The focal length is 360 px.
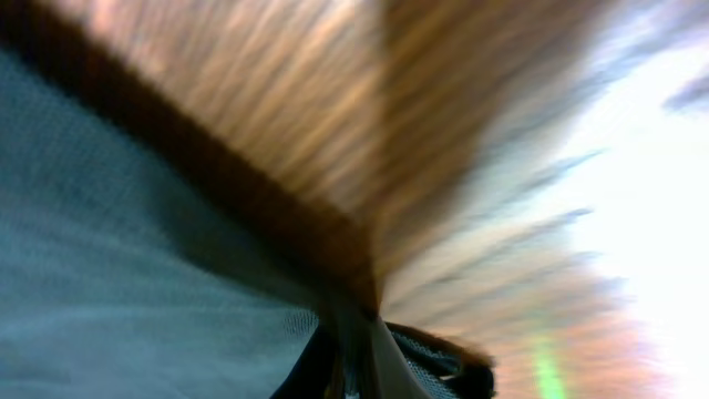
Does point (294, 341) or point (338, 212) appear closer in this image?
point (338, 212)

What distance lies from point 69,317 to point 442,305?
122mm

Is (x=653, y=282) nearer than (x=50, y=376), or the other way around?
(x=653, y=282)

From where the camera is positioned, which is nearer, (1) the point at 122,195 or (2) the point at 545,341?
(1) the point at 122,195

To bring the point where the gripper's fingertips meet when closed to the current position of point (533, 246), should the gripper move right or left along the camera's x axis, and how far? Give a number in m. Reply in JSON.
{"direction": "right", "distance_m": 0.034}

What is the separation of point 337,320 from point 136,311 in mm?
67

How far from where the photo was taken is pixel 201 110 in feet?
0.174

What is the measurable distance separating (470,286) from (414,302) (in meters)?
0.014

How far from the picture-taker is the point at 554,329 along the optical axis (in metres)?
0.089

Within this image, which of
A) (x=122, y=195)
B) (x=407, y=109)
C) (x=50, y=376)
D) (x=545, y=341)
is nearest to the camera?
(x=407, y=109)

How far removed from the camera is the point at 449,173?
0.056 meters

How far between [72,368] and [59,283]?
3.74 inches

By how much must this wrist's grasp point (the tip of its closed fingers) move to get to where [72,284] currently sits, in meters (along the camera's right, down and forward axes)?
(-0.079, -0.010, 0.006)

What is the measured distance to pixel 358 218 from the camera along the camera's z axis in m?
0.067

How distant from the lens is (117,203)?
0.071 meters

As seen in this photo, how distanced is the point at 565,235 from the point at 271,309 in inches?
2.81

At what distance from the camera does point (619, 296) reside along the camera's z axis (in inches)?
2.93

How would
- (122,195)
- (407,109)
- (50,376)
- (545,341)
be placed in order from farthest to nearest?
(50,376) → (545,341) → (122,195) → (407,109)

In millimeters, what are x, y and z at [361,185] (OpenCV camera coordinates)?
(2, -2, 60)

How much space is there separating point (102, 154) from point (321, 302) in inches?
2.23

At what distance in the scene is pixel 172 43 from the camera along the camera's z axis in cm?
4.6

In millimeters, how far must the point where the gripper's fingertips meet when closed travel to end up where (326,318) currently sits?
8

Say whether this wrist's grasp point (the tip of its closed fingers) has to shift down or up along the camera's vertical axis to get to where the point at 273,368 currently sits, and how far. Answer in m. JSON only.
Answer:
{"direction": "down", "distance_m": 0.028}

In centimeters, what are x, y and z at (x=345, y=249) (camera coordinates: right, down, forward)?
(-0.1, 1.1, 7.4)

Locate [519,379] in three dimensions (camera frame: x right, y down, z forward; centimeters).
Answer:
(5.4, 5.9, 11.6)

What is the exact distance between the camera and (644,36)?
38 mm

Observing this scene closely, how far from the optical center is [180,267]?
0.281ft
